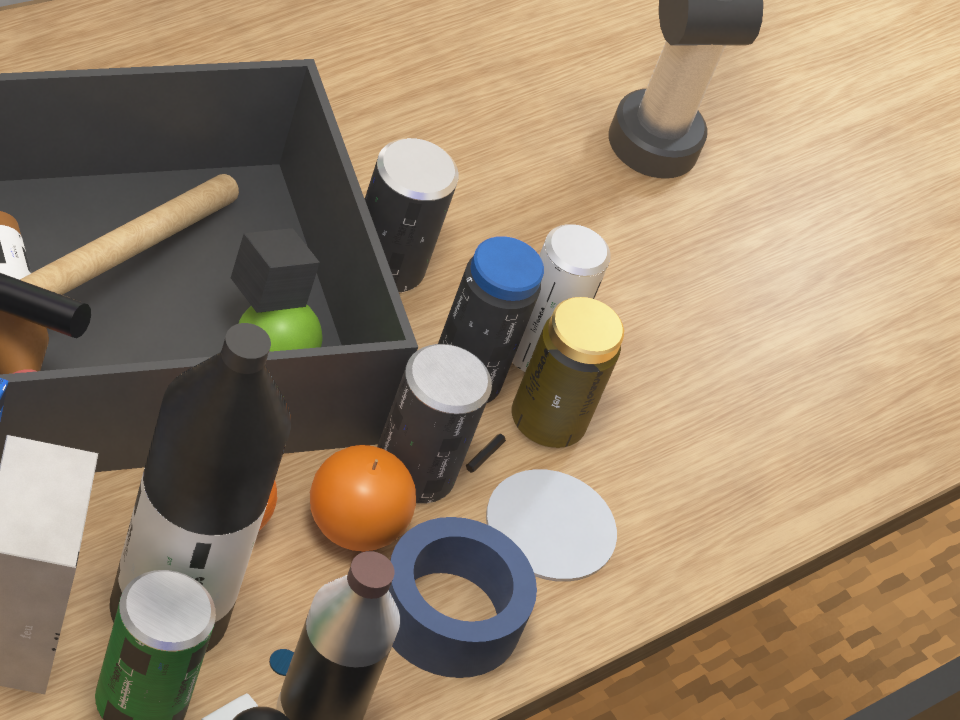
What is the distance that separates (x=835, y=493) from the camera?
2372 millimetres

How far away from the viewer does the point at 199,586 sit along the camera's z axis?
2011 mm

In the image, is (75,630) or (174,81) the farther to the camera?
(174,81)

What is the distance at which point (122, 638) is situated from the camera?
6.533 ft

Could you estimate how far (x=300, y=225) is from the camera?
241.0cm

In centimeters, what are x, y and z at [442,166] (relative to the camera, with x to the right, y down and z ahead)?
(-3.0, -15.3, 232.4)

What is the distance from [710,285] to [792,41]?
33.5 centimetres

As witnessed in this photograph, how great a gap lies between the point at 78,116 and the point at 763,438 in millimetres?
609

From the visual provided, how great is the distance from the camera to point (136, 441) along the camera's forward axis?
2.188m

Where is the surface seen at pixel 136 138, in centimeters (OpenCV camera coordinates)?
(-27.7, -17.8, 236.9)

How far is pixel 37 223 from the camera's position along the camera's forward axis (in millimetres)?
2342

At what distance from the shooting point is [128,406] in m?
2.151

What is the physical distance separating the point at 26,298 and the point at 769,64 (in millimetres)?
827

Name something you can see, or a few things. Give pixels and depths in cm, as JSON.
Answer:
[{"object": "coin", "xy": [281, 661], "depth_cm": 213.5}, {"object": "coaster", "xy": [554, 523], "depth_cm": 227.6}]

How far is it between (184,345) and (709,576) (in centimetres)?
44.7

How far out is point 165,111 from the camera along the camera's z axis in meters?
2.353

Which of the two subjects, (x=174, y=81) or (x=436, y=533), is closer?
(x=436, y=533)

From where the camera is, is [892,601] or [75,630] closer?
[75,630]
